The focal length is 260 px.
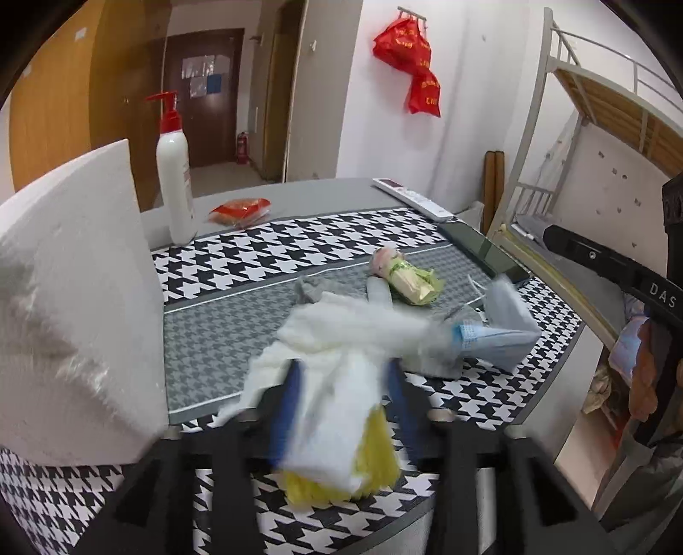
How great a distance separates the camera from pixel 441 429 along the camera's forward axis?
6.9cm

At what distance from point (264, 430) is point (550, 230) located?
0.638 feet

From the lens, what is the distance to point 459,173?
171.2cm

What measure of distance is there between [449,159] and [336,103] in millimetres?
921

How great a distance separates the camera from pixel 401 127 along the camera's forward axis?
126.0cm

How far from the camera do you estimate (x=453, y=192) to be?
1830mm

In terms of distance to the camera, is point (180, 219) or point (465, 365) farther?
point (180, 219)

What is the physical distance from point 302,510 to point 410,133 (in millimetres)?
1677

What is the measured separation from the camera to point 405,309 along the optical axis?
24.3 cm

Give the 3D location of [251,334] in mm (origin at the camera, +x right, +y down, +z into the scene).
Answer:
(-77, 31, 209)

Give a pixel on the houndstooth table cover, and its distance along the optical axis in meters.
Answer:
(299,243), 0.319 meters

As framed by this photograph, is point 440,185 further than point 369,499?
Yes

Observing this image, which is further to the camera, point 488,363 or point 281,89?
point 281,89

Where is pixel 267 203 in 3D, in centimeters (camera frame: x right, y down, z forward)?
(-10.9, -13.5, 35.2)

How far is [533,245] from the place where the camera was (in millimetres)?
1126

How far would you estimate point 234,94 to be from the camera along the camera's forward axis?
247.7 centimetres

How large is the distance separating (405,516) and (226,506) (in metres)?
0.14

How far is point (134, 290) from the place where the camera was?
0.451ft
